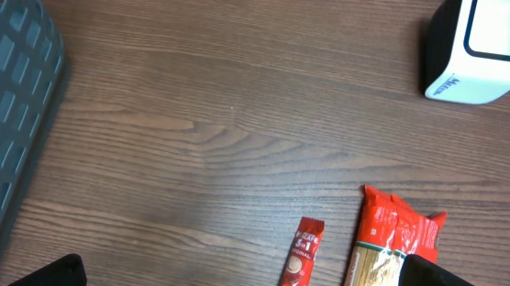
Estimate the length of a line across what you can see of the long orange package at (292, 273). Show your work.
Actual size ≈ 2.7 cm
Edge pixels: (284, 271), (309, 279)
Apparent size = √((309 − 284)² + (279 − 271)²) = 26 px
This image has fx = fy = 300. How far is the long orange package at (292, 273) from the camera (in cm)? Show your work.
Distance from the camera = focal length × actual size ÷ apparent size = 300 × 2.7 ÷ 26 = 31.2 cm
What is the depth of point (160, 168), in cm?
34.0
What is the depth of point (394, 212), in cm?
31.5
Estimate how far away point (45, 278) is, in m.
0.077
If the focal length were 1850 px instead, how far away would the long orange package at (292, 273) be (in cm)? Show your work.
Distance from the camera = focal length × actual size ÷ apparent size = 1850 × 2.7 ÷ 26 = 192.1 cm
